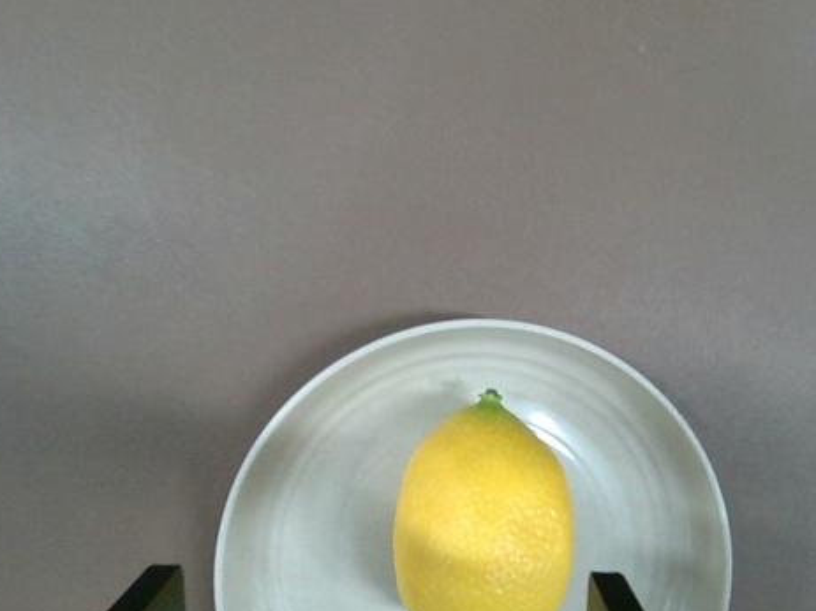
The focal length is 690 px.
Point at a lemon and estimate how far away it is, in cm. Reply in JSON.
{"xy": [485, 509], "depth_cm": 21.9}
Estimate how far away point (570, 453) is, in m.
0.272
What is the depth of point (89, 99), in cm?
26.2
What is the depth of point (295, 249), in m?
0.271
